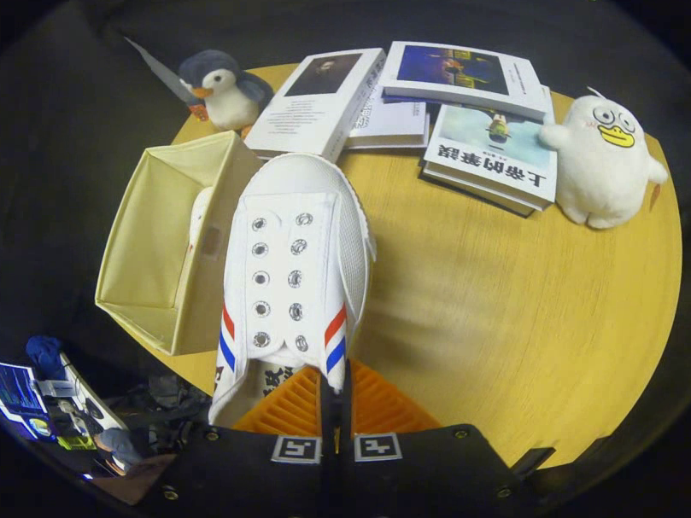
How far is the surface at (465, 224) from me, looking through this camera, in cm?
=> 34.6
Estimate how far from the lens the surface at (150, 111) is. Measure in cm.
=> 69.9
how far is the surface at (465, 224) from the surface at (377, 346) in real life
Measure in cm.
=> 21.5
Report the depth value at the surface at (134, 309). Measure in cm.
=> 32.7
